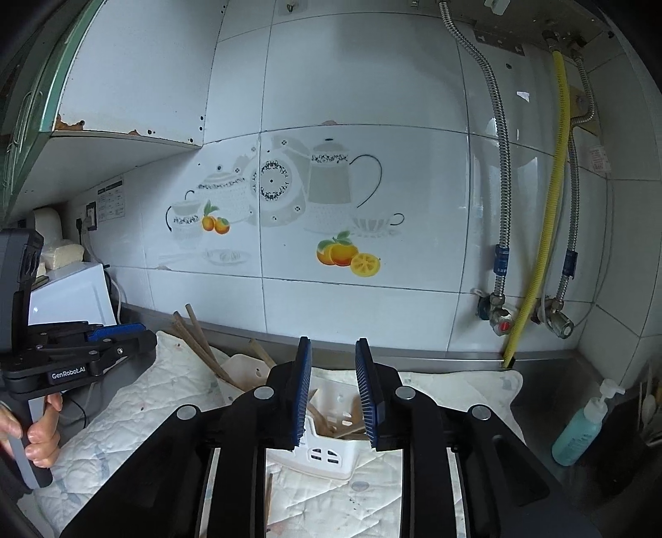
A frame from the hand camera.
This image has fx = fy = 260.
- How far off is pixel column 329, row 215 from whoever took this picture?
- 37.8 centimeters
- How far apart are pixel column 282, row 243 and pixel column 325, row 266 in real space, point to point?
- 7.9 centimeters
- Seen from the camera, which is farther off, pixel column 325, row 266 or pixel column 435, row 143?
- pixel column 325, row 266
- Please give distance of pixel column 435, row 143 from pixel column 373, row 237.
- 17.5 centimeters
- Tell me the distance between pixel column 329, row 215 and pixel column 296, row 192.
- 6.4 centimeters
- Quick one: depth of pixel column 282, row 243?
- 40.7 centimeters
